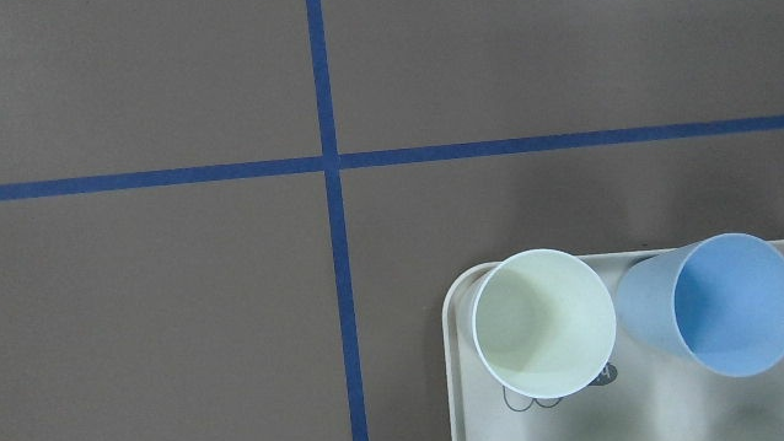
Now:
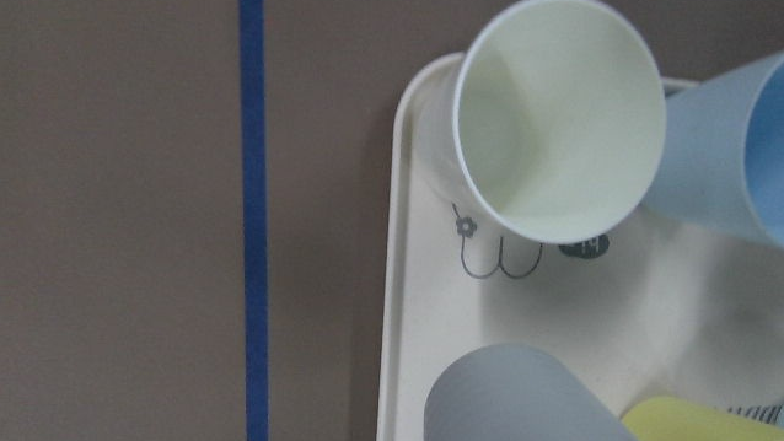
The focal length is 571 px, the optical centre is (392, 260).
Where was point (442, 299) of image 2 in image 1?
[497, 431]
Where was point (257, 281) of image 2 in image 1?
[365, 436]
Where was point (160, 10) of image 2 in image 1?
[285, 271]
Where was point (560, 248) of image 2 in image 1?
hidden
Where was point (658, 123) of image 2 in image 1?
[609, 310]
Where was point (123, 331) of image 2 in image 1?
out of view
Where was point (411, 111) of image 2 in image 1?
[453, 303]
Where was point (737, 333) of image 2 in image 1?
[744, 426]
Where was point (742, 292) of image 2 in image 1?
[739, 393]
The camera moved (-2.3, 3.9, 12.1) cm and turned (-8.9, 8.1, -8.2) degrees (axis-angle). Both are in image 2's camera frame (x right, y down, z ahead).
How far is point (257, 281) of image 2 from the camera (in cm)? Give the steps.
Same point in image 1: (365, 436)
Lens distortion: small
With the camera's turn undone = (365, 436) rotated by (8.9, -8.1, 8.2) degrees = (267, 334)
Parallax in y = 334 - 281 = 53 px
Pixels from centre = 334 - 260 = 74 px
Depth = (focal length * move down - pixels from centre * move ahead) / parallax = (571 * 3.9 - 74 * 12.1) / 53 = (2226.9 - 895.4) / 53 = 1331.5 / 53 = 25.1 cm
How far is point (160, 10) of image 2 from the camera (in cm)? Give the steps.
Same point in image 1: (285, 271)
Lens distortion: small
With the camera's turn undone = (285, 271) rotated by (8.9, -8.1, 8.2) degrees = (203, 158)
Parallax in y = 158 - 10 = 148 px
Pixels from centre = 158 - 260 = -102 px
Depth = (focal length * move down - pixels from centre * move ahead) / parallax = (571 * 3.9 - (-102) * 12.1) / 148 = (2226.9 - (-1234.2)) / 148 = 3461.1 / 148 = 23.4 cm
